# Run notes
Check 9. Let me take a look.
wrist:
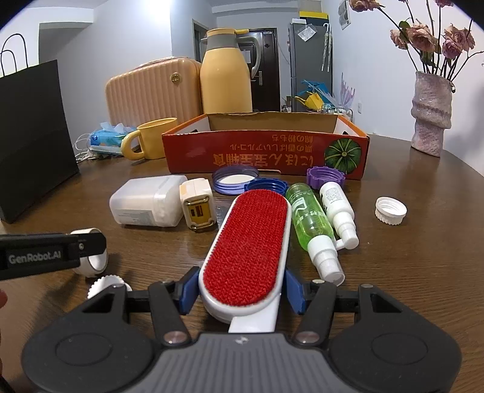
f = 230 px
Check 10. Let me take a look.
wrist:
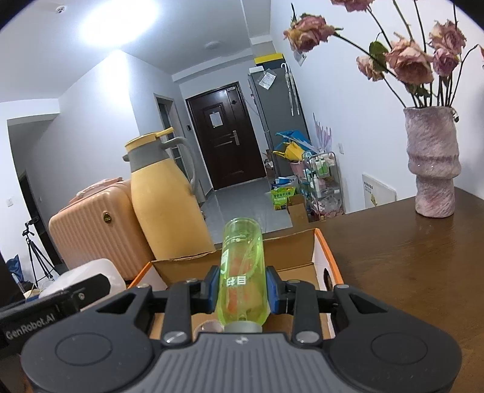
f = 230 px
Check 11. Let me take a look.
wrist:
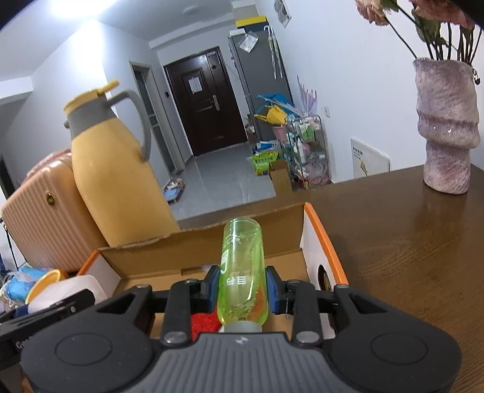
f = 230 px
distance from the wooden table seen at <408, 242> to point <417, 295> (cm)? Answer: Around 8.9 centimetres
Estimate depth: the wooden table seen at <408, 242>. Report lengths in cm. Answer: Around 23.8 centimetres
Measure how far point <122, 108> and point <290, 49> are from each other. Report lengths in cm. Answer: Around 202.3 centimetres
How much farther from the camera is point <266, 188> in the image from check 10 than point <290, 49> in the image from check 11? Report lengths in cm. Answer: 227.6 centimetres
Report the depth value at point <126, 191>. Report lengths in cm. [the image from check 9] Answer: Around 24.1 centimetres
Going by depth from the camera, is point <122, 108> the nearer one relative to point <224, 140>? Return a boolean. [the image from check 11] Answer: True
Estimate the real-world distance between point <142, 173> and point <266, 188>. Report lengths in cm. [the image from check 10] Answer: Around 363.4 centimetres
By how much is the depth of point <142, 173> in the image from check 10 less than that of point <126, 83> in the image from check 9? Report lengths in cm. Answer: 8.8 centimetres
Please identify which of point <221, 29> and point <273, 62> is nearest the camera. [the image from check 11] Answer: Point <273, 62>
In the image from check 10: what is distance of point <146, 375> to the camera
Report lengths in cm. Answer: Around 3.9 centimetres
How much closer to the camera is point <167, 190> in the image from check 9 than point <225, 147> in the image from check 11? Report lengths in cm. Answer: 420.1 centimetres
